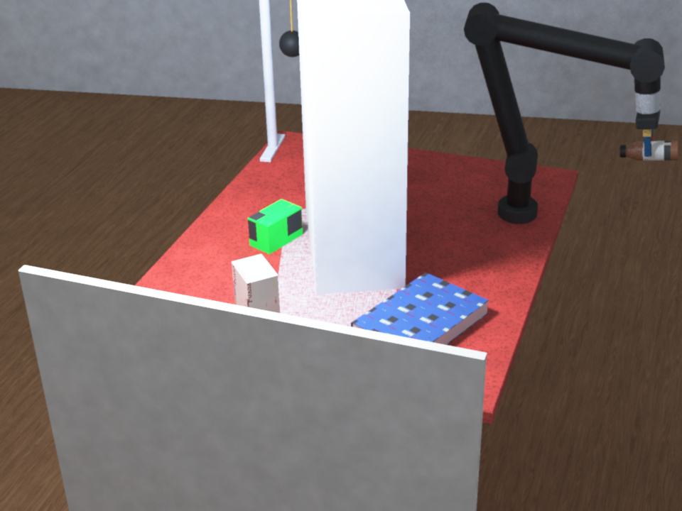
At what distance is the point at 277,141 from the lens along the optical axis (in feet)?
9.820

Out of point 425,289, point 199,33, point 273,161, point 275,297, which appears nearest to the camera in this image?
point 275,297

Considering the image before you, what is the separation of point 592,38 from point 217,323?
3.584 ft

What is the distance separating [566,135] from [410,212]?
247.4cm

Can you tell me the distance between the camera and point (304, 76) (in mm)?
2263

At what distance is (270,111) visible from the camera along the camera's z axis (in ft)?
9.521

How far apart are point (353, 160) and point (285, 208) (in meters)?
0.387

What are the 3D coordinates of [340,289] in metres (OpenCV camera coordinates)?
(-0.001, 0.075, 2.353)

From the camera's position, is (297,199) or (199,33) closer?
(297,199)

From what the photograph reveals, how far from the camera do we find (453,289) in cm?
230.0

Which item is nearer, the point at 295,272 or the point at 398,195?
the point at 398,195

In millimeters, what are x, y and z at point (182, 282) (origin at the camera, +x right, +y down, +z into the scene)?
(-357, 60, 2408)

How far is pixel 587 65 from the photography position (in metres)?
4.935

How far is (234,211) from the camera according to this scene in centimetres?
268.2

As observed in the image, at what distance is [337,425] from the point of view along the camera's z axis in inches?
75.06

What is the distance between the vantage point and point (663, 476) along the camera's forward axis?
3.026 m

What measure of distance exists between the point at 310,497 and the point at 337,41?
2.876ft
